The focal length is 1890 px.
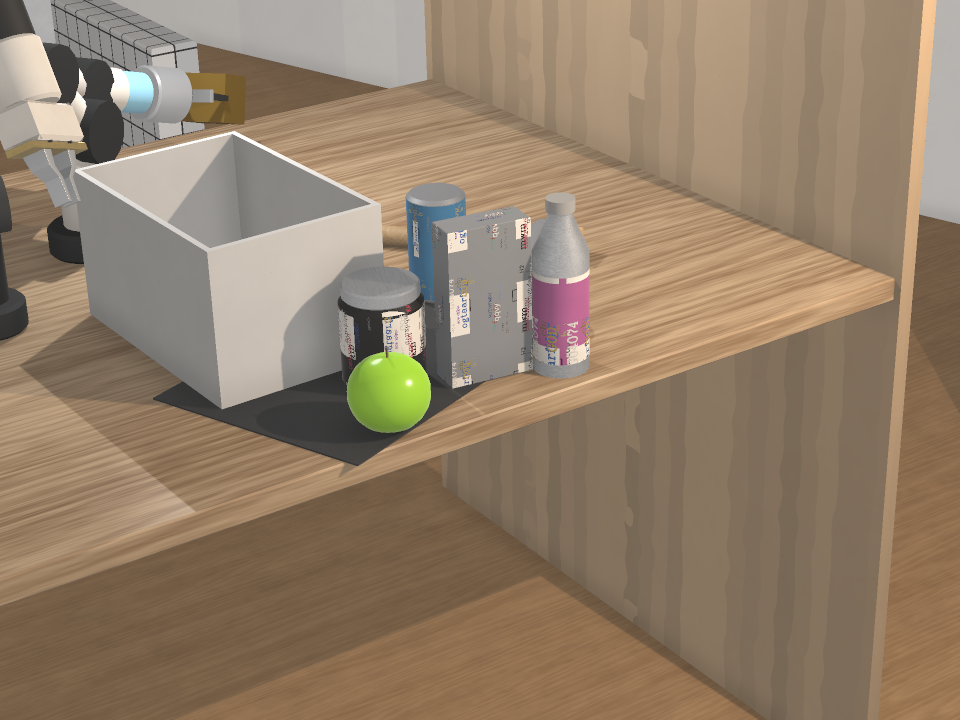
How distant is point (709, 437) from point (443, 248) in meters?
0.777

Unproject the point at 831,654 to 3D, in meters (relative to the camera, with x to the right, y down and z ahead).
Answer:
(0.452, 0.379, 2.433)

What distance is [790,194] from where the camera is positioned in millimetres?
2264

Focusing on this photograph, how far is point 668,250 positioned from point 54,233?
0.729m

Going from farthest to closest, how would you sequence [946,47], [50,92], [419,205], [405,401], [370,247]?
[946,47], [419,205], [370,247], [405,401], [50,92]

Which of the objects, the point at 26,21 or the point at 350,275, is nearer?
the point at 26,21

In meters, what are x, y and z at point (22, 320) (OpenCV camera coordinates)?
(-0.500, -0.043, 2.071)

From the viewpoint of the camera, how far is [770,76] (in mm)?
2238

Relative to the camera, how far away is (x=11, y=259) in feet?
7.443

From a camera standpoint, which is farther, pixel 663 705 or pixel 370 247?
pixel 663 705

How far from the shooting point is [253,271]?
1.859 metres

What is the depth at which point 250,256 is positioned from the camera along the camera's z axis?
1.851 m

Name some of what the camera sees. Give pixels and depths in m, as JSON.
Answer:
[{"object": "box", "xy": [483, 296], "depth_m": 1.895}, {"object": "bottle", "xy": [560, 292], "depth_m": 1.900}]

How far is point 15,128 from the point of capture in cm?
146.6

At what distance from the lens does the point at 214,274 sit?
1833 mm

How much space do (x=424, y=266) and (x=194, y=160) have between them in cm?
28.5

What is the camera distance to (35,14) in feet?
16.644

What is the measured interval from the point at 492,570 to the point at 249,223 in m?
0.968
